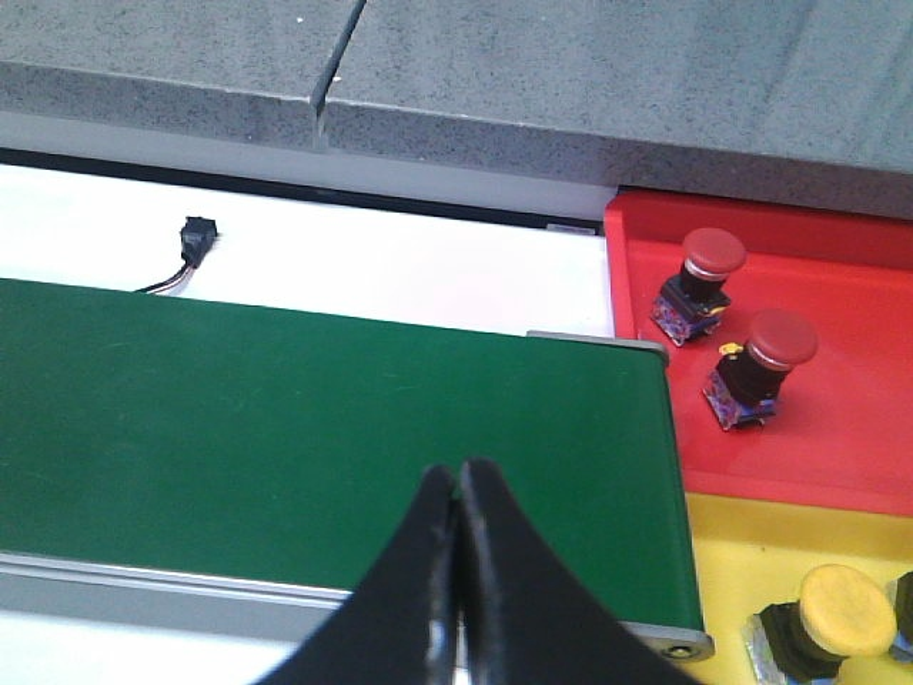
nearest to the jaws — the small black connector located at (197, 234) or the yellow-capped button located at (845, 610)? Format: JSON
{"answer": "yellow-capped button"}
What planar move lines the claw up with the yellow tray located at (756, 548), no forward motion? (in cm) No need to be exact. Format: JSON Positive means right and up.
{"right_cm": 16, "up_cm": -18}
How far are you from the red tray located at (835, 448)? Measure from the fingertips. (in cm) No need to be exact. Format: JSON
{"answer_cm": 39}
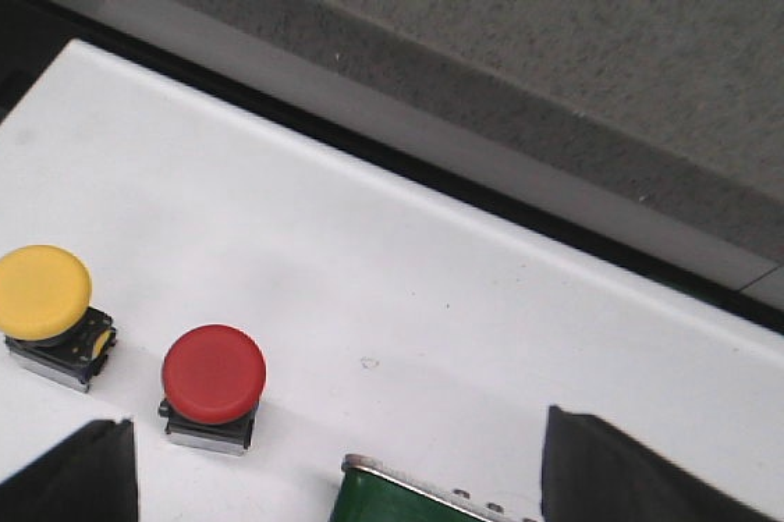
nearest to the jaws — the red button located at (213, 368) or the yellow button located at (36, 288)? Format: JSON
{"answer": "red button"}
